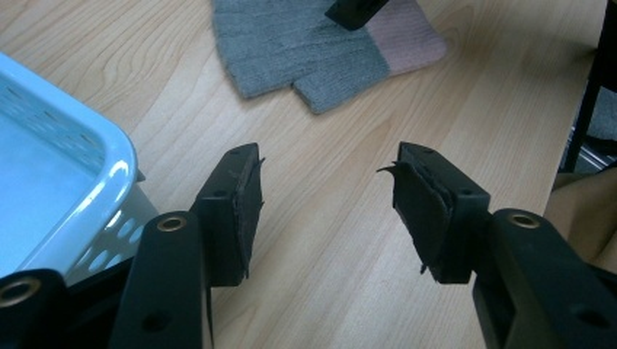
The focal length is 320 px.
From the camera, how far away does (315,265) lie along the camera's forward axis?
0.569 ft

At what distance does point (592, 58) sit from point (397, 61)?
19.7cm

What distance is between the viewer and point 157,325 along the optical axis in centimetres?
5.1

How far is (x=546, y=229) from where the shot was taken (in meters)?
0.069

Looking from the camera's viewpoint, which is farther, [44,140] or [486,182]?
[486,182]

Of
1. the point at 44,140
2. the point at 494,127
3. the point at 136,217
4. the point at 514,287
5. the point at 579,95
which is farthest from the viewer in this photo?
the point at 579,95

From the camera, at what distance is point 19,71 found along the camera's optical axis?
9.6 cm

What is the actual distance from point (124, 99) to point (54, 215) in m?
0.075

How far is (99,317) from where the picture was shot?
2.46 inches

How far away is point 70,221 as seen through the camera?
0.084 m

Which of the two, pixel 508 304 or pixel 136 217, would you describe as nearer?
pixel 508 304

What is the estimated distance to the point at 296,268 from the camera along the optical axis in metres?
0.171

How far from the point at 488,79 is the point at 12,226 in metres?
0.319

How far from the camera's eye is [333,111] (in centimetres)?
21.2

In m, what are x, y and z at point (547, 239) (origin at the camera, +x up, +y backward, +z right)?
(-0.014, -0.066, 0.051)

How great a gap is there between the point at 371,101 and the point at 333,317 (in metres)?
0.141

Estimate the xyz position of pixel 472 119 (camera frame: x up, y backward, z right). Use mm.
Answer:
(40, -231, 120)
